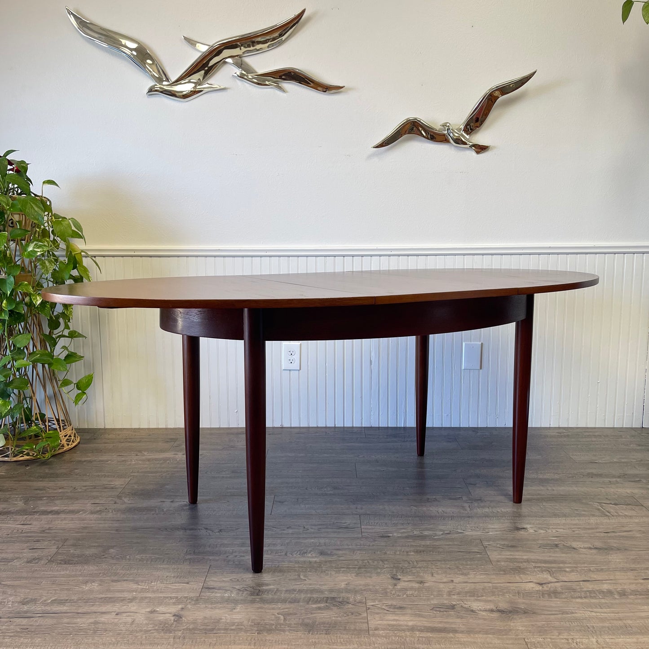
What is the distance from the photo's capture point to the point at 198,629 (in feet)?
3.14

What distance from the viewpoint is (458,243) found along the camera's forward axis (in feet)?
6.82

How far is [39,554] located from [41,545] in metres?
0.04

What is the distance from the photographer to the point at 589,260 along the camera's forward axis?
6.79 feet

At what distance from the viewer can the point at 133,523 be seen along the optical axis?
4.43 ft

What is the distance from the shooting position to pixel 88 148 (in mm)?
2018

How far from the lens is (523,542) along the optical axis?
4.09 feet

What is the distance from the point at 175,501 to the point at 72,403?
887mm

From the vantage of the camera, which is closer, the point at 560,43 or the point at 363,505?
the point at 363,505

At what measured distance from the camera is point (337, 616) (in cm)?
99

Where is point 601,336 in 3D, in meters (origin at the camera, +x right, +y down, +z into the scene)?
(1.10, 0.05, 2.11)

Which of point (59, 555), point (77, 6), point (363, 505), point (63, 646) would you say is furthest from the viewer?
point (77, 6)

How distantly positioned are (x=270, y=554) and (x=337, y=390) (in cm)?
97

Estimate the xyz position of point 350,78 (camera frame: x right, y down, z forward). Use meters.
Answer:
(0.10, -0.92, 1.99)

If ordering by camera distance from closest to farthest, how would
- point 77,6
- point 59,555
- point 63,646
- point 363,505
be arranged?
point 63,646 < point 59,555 < point 363,505 < point 77,6

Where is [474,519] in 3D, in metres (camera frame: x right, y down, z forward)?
(0.39, 0.50, 1.36)

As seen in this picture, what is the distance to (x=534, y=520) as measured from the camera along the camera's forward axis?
135 cm

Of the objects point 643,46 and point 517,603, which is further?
point 643,46

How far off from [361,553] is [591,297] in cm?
146

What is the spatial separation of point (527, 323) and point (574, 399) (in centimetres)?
94

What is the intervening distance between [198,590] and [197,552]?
149 mm

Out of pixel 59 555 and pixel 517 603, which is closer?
pixel 517 603

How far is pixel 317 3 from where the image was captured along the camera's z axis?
1.95m
